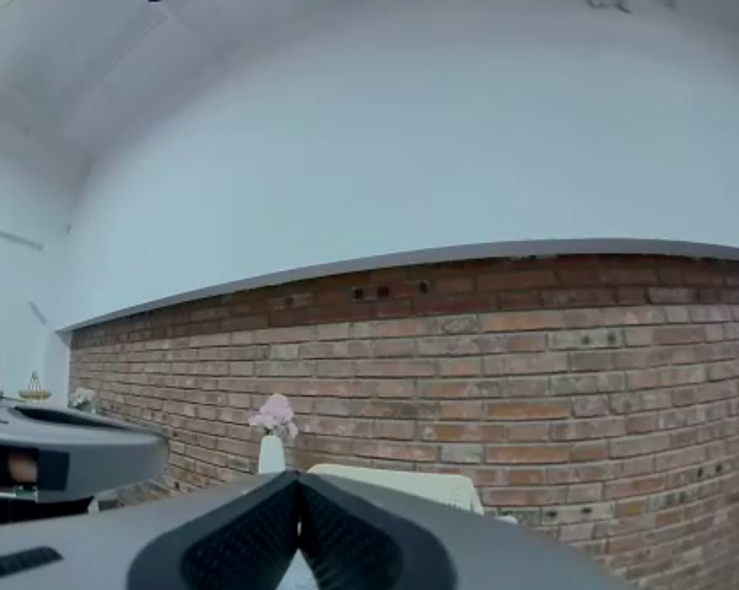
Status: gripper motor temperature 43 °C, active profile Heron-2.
Need the farther of the surface at column 295, row 481 and the surface at column 293, row 454 from the camera. Format: JSON
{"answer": "surface at column 293, row 454"}
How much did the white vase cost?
I can't tell what the vase cost from a photo.
Checking: how far is the point at column 440, row 488 from my camera right now (mm)? Format: JSON
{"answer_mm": 498}
the depth at the surface at column 514, row 264 (mm)? Format: JSON
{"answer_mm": 752}
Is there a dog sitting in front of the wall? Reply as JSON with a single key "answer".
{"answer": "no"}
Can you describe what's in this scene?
A gripper with dark, textured fingers is at the bottom of the view, facing a brick wall with a plain pale wall above it. A white vase with pale pink flowers stands in front of the bricks, next to a cream-colored object. On the left there is a grey piece of equipment, with a small gold-colored ornament behind it.
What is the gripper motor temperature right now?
The gripper motor temperature is 43 °C.
